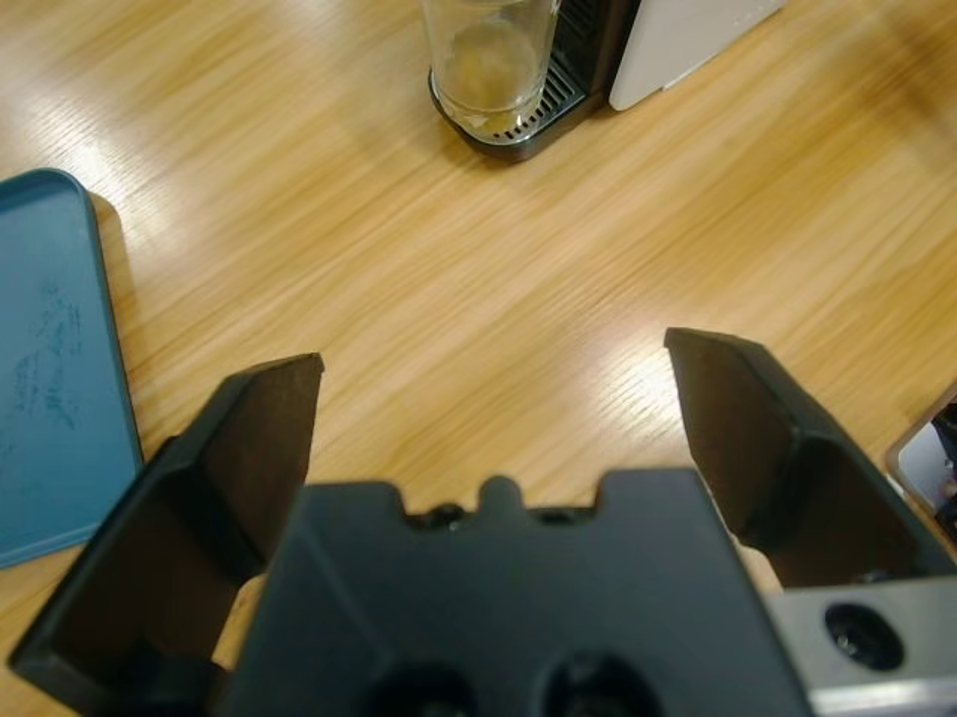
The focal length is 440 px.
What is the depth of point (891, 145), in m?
0.298
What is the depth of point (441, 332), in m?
0.275
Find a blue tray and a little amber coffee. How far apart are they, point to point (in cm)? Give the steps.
Blue tray: at (54, 375), depth ≈ 26.5 cm
Little amber coffee: at (482, 63), depth ≈ 22.0 cm
Gap across the image ≈ 30.3 cm
Depth gap = 26.5 - 22.0 = 4.5 cm
Straight-line distance = √(gap across the image² + depth gap²) = √(30.3² + 4.5²) = 30.6 cm
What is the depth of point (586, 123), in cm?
29.8
